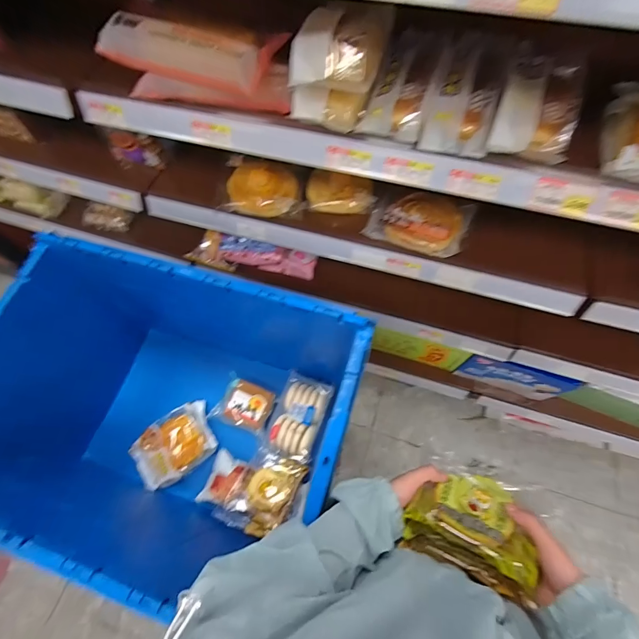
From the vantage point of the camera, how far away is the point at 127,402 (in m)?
0.868

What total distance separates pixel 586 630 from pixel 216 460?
62.3 cm

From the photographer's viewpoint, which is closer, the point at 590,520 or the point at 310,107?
the point at 310,107

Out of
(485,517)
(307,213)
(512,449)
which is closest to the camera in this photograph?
(485,517)

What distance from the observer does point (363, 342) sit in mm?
497

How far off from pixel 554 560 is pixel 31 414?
2.907ft

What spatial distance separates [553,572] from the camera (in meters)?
0.351

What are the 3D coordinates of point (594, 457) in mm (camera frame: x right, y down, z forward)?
(978, 493, 1223)

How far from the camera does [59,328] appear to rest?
690 mm

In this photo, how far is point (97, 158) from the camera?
2.734 feet

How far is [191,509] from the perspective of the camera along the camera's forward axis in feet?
2.371

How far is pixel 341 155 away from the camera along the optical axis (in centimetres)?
48.0

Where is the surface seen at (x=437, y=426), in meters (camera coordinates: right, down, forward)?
(0.436, 0.396, 1.267)

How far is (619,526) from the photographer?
1.129 metres

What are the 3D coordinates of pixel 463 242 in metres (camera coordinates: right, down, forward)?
(0.263, -0.141, 0.627)

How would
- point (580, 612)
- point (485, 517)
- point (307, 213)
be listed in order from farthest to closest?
point (307, 213) > point (485, 517) > point (580, 612)

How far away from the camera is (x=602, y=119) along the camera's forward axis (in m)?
0.453

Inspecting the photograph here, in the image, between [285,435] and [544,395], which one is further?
[544,395]

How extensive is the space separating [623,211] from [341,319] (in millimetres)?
377

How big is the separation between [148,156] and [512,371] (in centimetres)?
110.2

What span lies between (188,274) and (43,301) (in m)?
0.323

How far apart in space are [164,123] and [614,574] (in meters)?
1.731

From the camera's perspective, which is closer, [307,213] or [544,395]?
[307,213]
